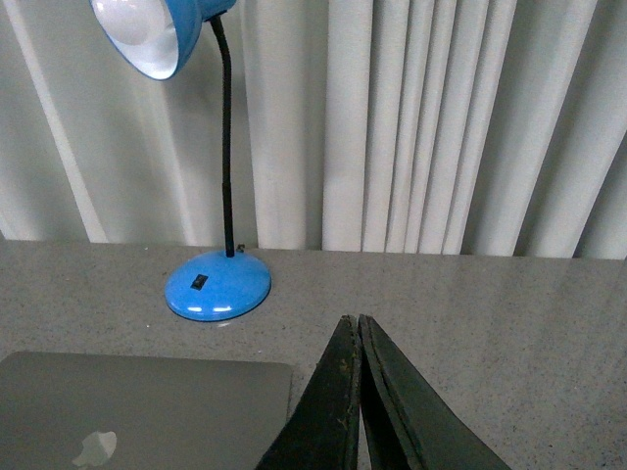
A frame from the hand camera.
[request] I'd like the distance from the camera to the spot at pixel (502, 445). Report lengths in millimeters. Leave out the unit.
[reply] 340
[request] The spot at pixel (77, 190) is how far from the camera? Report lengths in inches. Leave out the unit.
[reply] 22.7
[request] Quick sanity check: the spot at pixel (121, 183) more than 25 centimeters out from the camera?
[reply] Yep
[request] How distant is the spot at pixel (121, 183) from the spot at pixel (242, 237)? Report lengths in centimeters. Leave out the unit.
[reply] 20.0
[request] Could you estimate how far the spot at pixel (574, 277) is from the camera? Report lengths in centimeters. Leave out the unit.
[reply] 55.2
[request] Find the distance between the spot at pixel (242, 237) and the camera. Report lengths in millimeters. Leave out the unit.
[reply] 634
